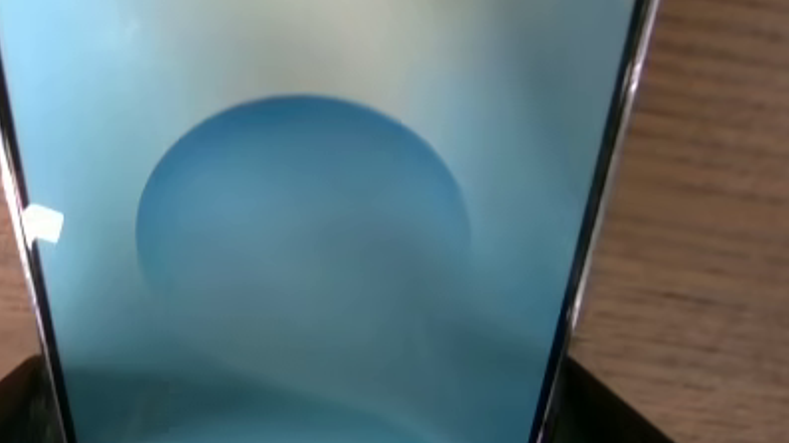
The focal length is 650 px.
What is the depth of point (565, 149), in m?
0.08
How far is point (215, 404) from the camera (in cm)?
9.4
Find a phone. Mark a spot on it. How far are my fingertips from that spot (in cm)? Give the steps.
Where the fingertips would meet: pixel (301, 392), depth ≈ 9.5 cm
Phone: pixel (313, 20), depth ≈ 7.2 cm
Ahead = object depth − fingertip depth = 7.2 − 9.5 = -2.3 cm
Right of the fingertips ≈ 0.2 cm
Down from the fingertips ≈ -5.0 cm
Total distance = √(ahead² + right² + down²) = √((-2.3)² + 0.2² + (-5.0)²) = 5.5 cm
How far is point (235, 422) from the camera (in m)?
0.10
